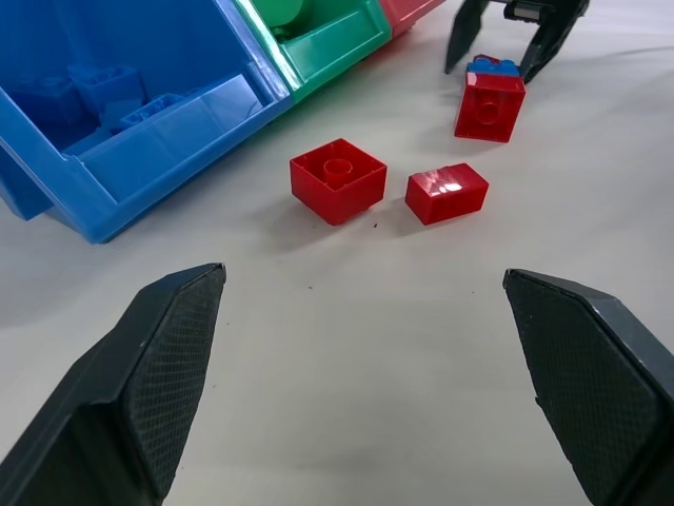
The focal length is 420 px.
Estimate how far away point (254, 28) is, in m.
0.211
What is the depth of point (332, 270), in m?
0.177
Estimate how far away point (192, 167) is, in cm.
17.7
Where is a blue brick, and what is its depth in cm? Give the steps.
Pixel: (507, 67)
Edges: (468, 65), (517, 69)
Span in pixels = sqrt((517 - 468)^2 + (69 - 65)^2) = 49 px
Actual span: about 2.9 cm
Depth = focal length * actual span / span in pixels = 420 * 2.9 / 49 = 24.9 cm
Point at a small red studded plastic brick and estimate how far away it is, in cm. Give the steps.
Pixel: (338, 179)
Edges: (299, 200), (378, 160)
Span in pixels = sqrt((378 - 299)^2 + (200 - 160)^2) = 89 px
Actual span: about 4.1 cm
Depth = focal length * actual span / span in pixels = 420 * 4.1 / 89 = 19.3 cm
